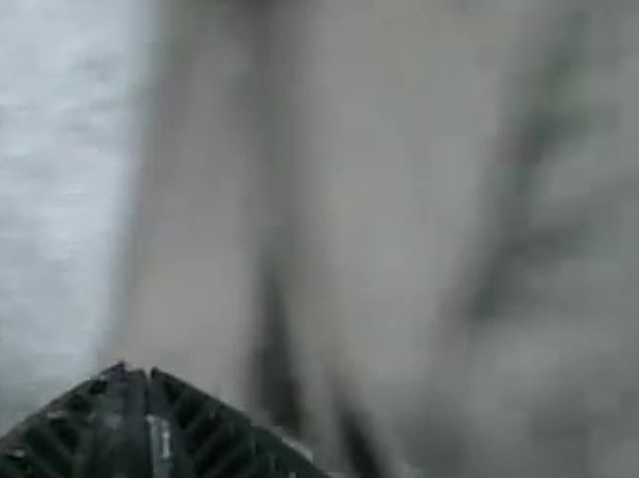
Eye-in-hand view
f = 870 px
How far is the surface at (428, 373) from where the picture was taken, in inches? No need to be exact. 7 inches
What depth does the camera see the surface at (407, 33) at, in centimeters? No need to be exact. 14 centimeters
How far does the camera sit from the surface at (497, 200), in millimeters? 158 millimeters
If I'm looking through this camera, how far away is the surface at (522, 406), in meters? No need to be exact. 0.18 meters
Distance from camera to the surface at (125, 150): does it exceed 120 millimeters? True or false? True
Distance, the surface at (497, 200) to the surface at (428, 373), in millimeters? 38 millimeters
